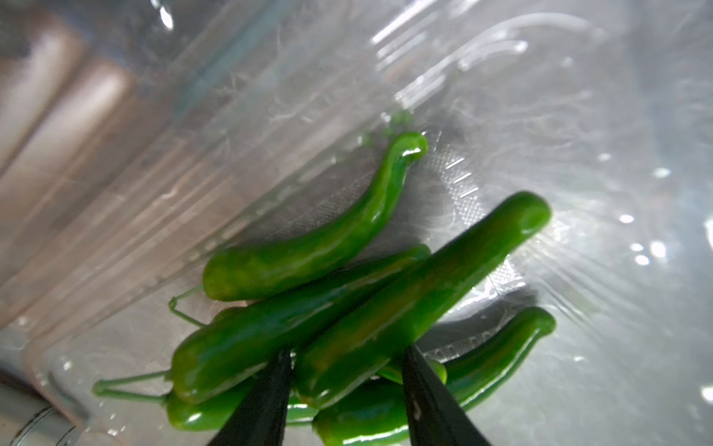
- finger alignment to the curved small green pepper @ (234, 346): Left by 4.2 cm; up by 0.8 cm.
